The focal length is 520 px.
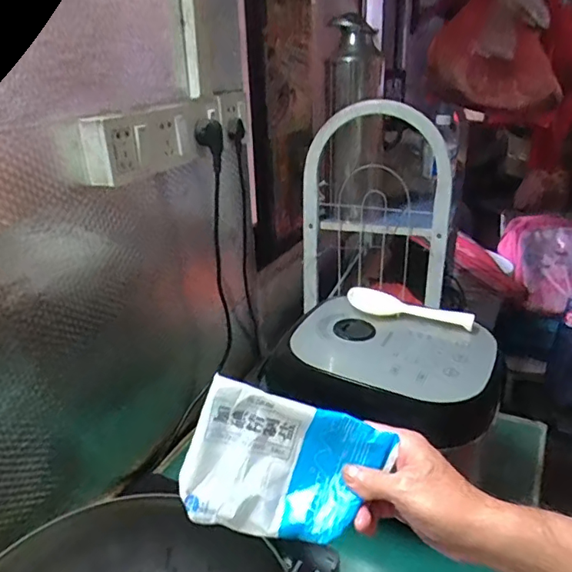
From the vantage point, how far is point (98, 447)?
82.7cm

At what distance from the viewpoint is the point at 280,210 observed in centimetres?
132.6

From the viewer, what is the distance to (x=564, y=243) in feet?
7.389

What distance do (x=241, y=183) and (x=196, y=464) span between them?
68.1cm

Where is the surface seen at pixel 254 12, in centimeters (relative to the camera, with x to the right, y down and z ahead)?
(-6.5, -56.9, 109.0)

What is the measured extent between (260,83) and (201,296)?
50.1 cm

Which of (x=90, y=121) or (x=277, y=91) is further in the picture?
(x=277, y=91)

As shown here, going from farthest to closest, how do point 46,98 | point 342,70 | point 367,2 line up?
point 367,2, point 342,70, point 46,98

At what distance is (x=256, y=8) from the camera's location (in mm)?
1081

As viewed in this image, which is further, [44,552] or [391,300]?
[391,300]

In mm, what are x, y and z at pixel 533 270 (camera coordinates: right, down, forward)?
(1044, -66, 2205)

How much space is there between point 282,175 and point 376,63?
331 mm

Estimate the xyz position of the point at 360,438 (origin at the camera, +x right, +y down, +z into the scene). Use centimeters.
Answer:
(6.2, 12.8, 44.0)

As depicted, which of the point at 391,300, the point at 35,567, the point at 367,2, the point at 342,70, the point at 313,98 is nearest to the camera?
the point at 35,567

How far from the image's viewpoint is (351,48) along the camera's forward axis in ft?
3.526

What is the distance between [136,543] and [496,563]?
0.413 meters

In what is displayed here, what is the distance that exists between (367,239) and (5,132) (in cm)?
74.6

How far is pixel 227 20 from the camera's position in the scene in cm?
94.8

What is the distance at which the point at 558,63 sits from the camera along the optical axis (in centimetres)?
200.1

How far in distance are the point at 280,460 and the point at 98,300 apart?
46.0cm

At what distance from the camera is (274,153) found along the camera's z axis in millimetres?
1211

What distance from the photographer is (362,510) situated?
0.427m

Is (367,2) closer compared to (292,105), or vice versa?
(292,105)
